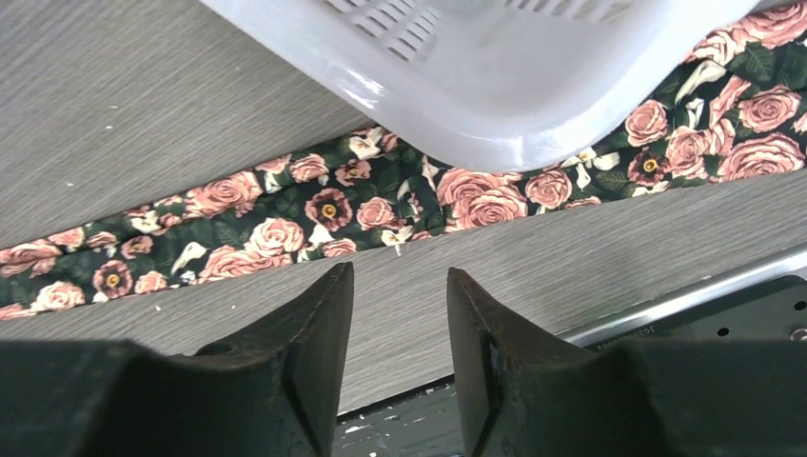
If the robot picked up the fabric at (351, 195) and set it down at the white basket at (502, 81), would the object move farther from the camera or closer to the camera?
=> Closer
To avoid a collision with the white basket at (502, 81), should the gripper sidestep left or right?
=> Left
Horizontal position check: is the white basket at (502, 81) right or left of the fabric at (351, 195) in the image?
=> Right
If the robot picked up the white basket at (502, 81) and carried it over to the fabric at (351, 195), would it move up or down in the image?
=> Down
